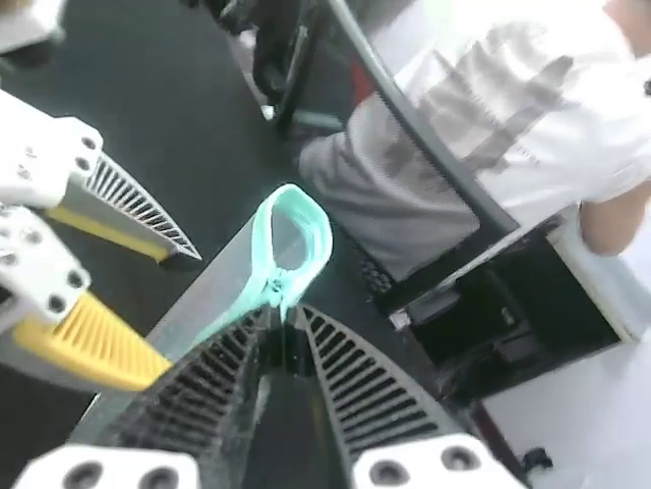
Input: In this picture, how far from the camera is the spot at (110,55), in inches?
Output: 19 in or so.
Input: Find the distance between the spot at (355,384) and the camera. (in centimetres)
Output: The depth is 9 cm.
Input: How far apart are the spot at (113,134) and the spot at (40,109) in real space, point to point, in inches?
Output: Around 2 in.
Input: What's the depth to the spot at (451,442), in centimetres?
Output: I'd estimate 8 cm.
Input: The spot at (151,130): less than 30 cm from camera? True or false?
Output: false
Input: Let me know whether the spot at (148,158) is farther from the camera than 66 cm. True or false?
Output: false
